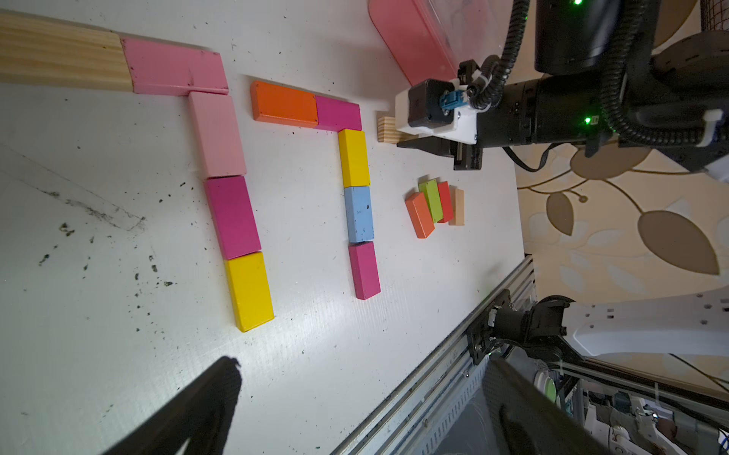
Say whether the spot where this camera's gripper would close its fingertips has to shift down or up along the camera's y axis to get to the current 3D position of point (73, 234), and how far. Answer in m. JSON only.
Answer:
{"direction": "up", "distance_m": 0.046}

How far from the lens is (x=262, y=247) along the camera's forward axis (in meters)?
0.234

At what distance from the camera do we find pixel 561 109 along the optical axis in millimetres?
238

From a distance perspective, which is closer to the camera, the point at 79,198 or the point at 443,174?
the point at 79,198

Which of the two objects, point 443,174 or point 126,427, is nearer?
point 126,427

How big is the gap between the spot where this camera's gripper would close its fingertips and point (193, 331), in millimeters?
168

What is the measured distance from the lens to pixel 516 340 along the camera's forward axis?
18.52 inches

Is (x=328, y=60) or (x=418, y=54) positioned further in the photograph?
(x=418, y=54)

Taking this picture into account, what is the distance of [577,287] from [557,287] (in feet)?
0.141

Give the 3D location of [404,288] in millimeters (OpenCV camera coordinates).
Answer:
(59, 82, 361)

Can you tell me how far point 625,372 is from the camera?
0.656m

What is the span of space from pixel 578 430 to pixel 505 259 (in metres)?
0.612

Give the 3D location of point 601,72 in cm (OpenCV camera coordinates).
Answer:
(19.7, -11.9, 20.8)

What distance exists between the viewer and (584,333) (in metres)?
0.376

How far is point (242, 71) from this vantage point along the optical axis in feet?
0.746

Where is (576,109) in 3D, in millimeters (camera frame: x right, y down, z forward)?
(195, -100, 231)

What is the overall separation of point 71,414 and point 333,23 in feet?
1.267

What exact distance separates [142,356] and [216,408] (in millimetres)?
147

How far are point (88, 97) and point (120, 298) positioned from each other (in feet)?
0.412

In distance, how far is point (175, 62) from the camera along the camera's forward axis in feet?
0.604

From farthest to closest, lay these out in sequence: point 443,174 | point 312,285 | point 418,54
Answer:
point 443,174
point 418,54
point 312,285

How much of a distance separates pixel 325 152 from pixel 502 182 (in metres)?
0.489

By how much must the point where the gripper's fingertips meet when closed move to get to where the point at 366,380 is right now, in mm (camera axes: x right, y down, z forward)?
(4, 125, 213)

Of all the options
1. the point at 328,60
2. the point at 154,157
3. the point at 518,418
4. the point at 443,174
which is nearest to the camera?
the point at 518,418

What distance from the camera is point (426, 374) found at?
1.254ft

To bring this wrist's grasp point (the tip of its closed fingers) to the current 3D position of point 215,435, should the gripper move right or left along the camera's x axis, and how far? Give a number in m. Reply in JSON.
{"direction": "left", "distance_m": 0.047}

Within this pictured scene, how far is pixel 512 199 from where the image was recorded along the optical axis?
0.641 metres
